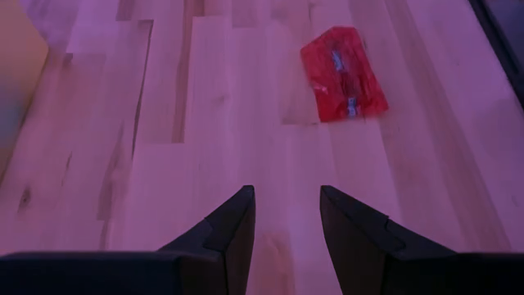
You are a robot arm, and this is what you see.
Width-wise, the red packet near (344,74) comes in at 0.062 m.
